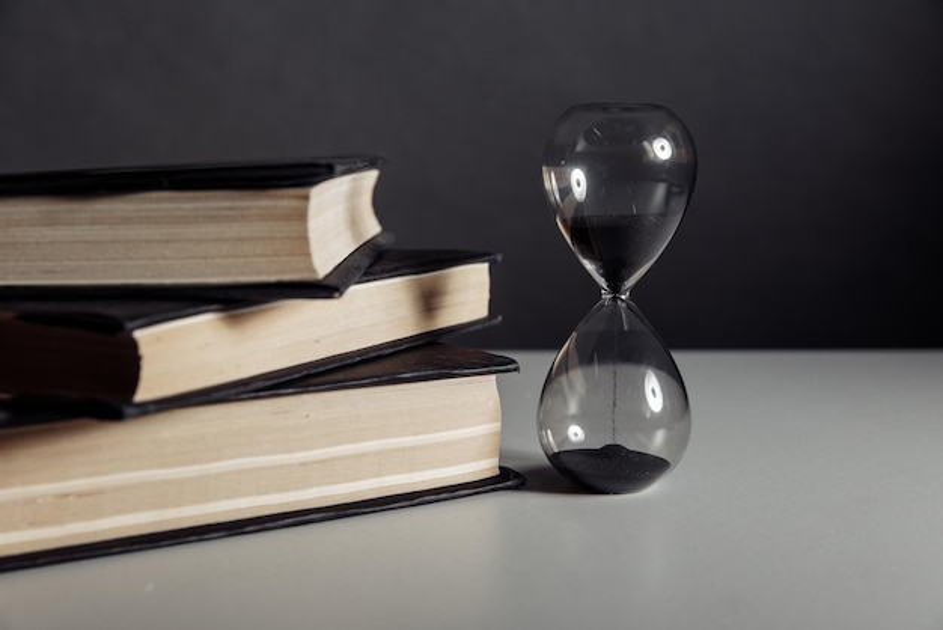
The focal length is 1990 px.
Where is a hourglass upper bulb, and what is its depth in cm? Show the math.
Position in the image: (618, 186)
Edges: (613, 293), (622, 104)
Size in the image = √((622 − 613)² + (293 − 104)²) = 189 px
True size ≈ 7.2 cm
Depth = focal length × true size / size in the image = 1990 × 7.2 / 189 = 75.8 cm
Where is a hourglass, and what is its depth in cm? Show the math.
Position in the image: (616, 342)
Edges: (613, 490), (619, 104)
Size in the image = √((619 − 613)² + (490 − 104)²) = 386 px
True size ≈ 15.1 cm
Depth = focal length × true size / size in the image = 1990 × 15.1 / 386 = 77.8 cm
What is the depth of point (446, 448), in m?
0.791
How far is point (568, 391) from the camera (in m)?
0.787
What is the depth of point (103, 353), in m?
0.708
